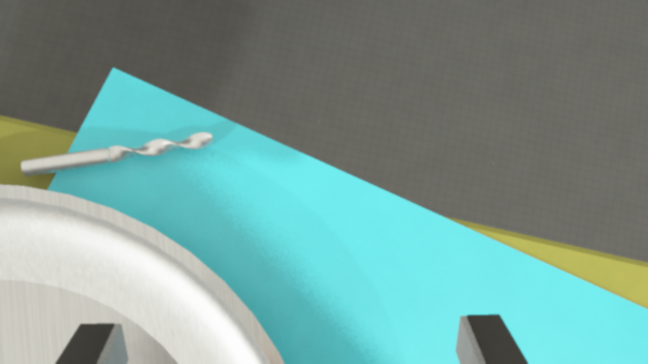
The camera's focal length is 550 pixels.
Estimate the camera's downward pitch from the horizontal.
About 80°.
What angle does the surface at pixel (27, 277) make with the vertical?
About 77°.
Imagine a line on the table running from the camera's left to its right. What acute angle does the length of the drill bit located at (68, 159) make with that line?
About 11°.
